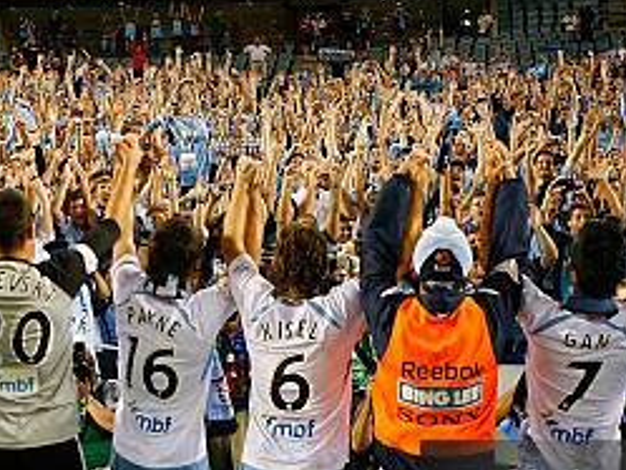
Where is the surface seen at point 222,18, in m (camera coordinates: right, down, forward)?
(-3.08, -7.30, 43.29)

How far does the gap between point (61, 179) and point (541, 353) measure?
7839 millimetres

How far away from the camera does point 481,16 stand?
4039cm

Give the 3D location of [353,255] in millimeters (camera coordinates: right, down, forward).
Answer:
(289, 148, 9078)

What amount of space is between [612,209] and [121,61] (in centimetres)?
2945

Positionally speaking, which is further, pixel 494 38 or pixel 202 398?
pixel 494 38

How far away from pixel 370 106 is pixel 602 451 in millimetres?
14538

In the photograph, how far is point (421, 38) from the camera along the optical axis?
38.8 metres

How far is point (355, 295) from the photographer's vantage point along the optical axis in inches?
225

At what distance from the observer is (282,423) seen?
559 centimetres

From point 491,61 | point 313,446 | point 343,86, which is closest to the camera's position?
point 313,446

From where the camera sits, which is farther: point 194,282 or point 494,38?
point 494,38

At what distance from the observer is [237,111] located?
65.6 ft

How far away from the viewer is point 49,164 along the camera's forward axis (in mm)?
12513

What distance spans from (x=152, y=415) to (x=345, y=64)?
29851 mm

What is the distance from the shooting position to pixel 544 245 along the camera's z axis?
884 centimetres

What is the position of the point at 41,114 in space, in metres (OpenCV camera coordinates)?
(-3.68, -1.62, 17.09)

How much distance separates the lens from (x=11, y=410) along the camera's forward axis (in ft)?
18.8

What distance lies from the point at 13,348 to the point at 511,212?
234 cm

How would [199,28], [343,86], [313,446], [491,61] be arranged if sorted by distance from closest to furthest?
[313,446]
[343,86]
[491,61]
[199,28]

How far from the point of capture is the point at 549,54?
113 ft

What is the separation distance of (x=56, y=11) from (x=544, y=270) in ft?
119
